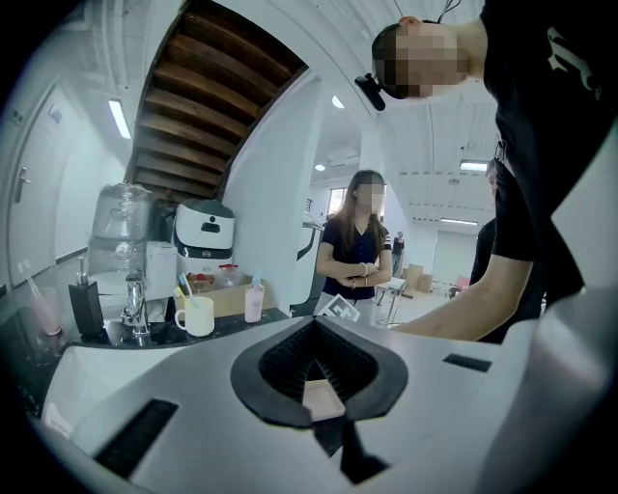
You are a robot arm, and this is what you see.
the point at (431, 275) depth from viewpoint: 4.53 metres
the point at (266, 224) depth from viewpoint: 1.14 metres
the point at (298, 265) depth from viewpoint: 1.36 metres
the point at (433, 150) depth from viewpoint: 1.66 metres
